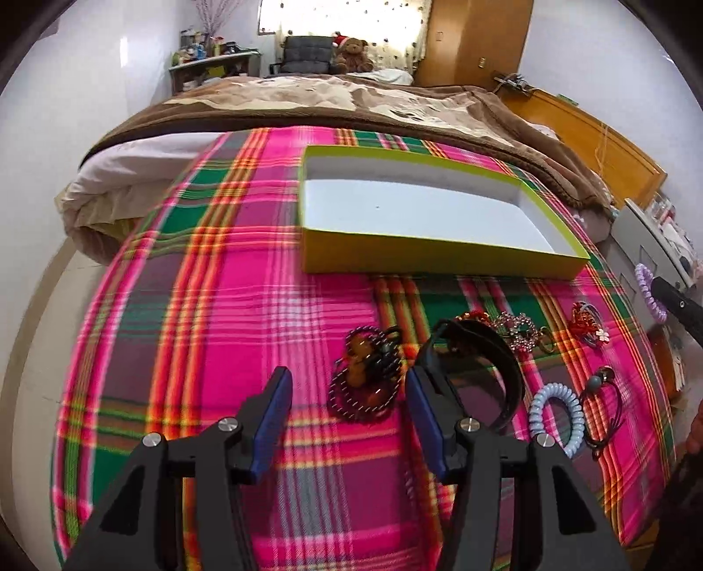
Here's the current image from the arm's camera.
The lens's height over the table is 5 inches.
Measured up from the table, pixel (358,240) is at 1 inch.
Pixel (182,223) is 0 inches above the table.
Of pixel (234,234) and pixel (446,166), pixel (234,234) is lower.
